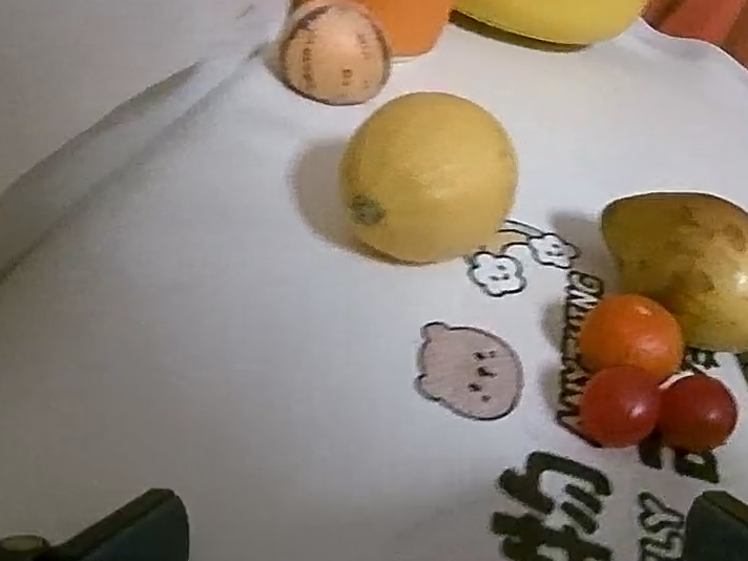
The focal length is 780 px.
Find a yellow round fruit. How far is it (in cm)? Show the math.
Position in the image: (432, 165)
Edges: (339, 177), (516, 177)
Size in the image = 516 - 339 = 177 px
Physical size ~ 5.6 cm
Distance from the camera = focal length * physical size / size in the image = 780 * 5.6 / 177 = 24.7 cm
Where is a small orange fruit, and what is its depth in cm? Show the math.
Position in the image: (625, 331)
Edges: (581, 329), (683, 343)
Size in the image = sqrt((683 - 581)**2 + (343 - 329)**2) = 103 px
Physical size ~ 3.3 cm
Distance from the camera = focal length * physical size / size in the image = 780 * 3.3 / 103 = 25.0 cm
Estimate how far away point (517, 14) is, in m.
0.435
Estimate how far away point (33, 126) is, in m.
0.167
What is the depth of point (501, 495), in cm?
19.5
